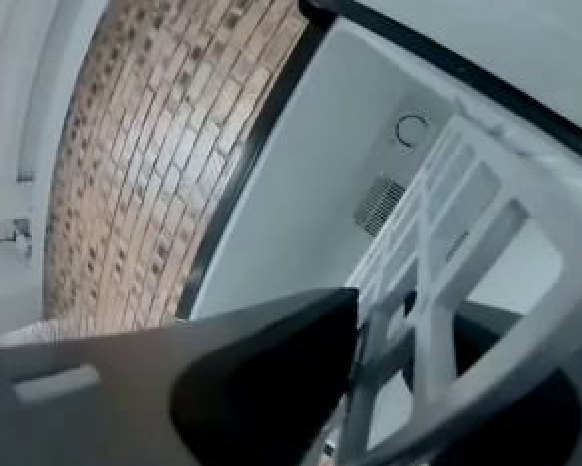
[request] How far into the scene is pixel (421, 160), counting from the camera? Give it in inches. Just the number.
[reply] 14.7
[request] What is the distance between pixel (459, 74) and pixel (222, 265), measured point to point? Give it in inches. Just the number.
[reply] 11.5
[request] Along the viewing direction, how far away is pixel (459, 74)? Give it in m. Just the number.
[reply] 0.121
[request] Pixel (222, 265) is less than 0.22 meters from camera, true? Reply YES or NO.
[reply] NO
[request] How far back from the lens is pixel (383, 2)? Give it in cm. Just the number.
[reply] 11.2
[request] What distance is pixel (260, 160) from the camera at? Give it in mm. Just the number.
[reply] 267
